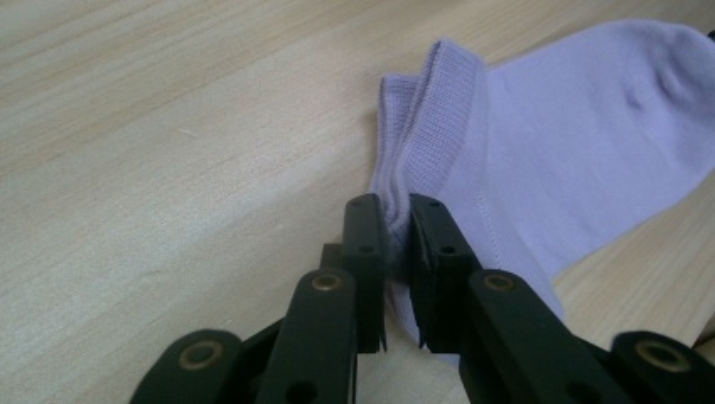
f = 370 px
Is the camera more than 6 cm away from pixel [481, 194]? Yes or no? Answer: Yes.
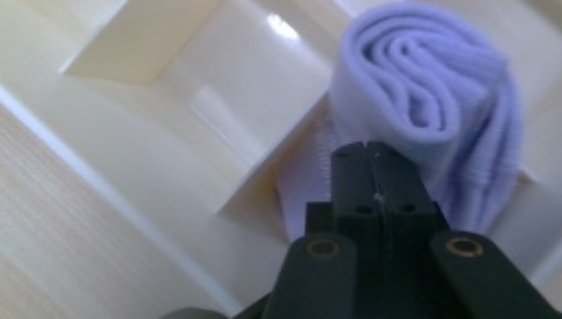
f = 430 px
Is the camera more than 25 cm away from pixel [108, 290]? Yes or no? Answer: No.
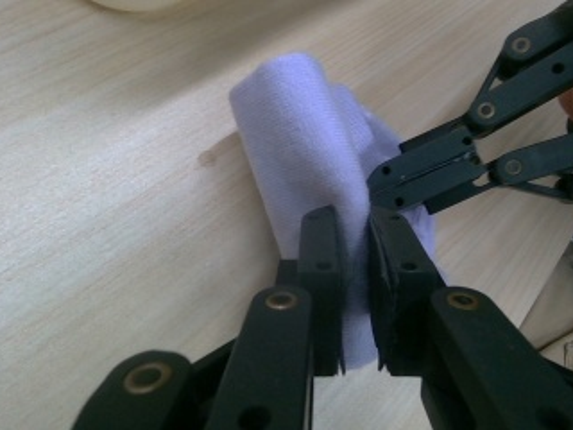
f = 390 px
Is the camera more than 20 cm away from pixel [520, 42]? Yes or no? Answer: No.
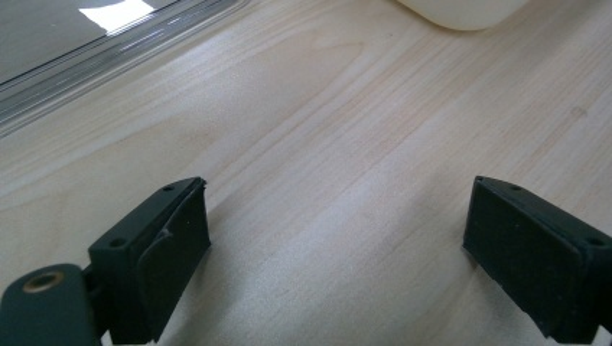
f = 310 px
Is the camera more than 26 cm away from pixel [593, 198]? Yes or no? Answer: No.
